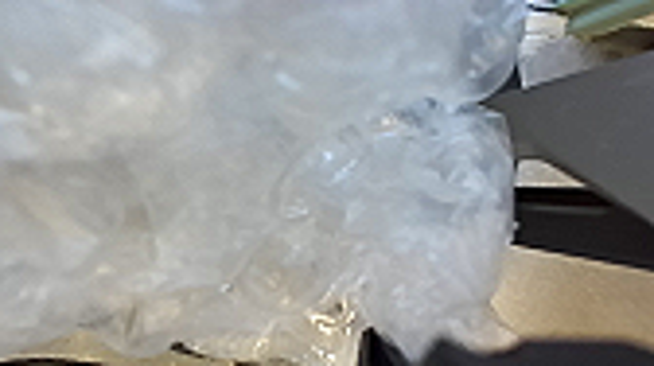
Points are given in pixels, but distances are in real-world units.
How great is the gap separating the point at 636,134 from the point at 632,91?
0.020m

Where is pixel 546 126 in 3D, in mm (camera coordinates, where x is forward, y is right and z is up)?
(171, 107, 27)

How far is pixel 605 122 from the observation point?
15.7 centimetres

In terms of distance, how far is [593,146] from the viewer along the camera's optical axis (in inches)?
6.19

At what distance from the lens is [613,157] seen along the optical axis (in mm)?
150

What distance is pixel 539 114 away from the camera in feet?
0.570

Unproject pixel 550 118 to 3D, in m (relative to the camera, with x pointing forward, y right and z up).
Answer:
(0.171, 0.109, 0.031)

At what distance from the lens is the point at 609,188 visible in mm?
147

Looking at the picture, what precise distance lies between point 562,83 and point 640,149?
47 millimetres

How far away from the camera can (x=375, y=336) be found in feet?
0.358

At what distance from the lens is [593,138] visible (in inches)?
6.23

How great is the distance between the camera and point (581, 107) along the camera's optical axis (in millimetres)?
165

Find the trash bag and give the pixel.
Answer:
(290, 196)
